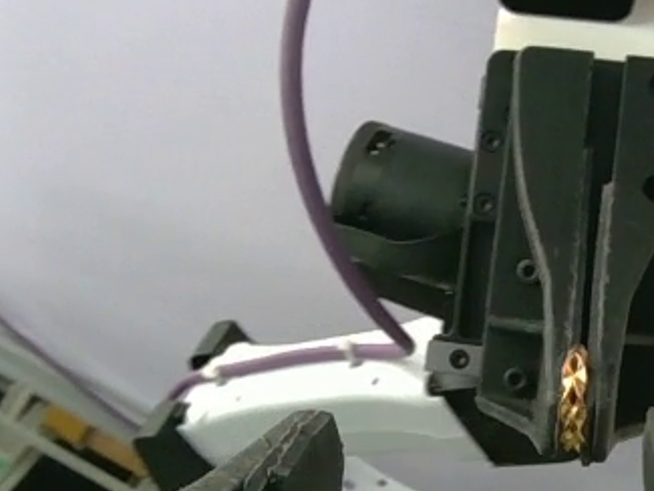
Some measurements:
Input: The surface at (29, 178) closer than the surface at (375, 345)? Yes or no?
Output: no
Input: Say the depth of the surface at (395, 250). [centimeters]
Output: 33.0 cm
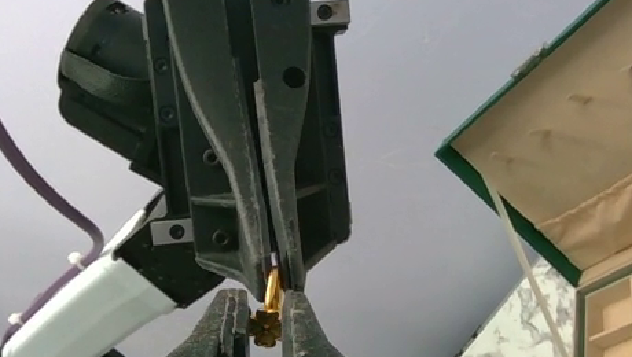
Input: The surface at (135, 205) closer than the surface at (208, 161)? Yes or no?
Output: no
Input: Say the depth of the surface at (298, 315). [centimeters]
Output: 11.8 cm
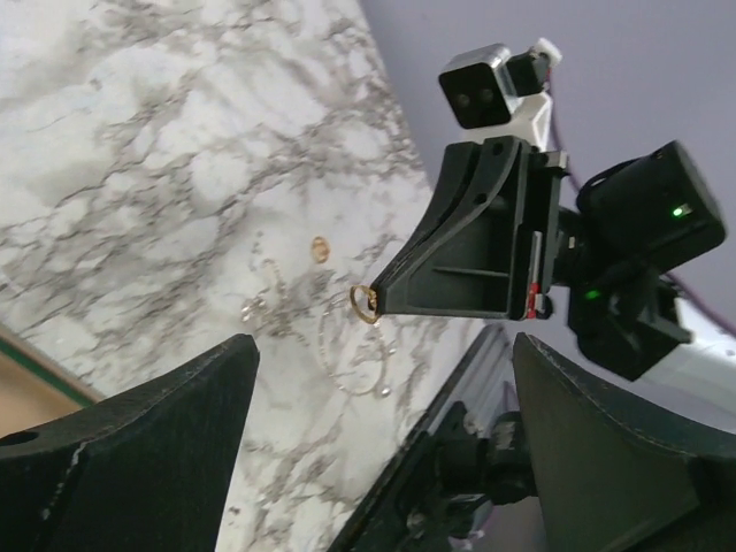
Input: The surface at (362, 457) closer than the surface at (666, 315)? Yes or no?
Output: no
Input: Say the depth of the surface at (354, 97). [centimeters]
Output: 65.3 cm
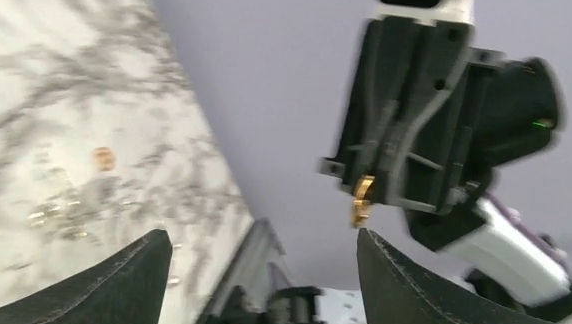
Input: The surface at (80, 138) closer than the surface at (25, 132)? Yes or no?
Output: no
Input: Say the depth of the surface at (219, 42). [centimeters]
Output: 77.1 cm
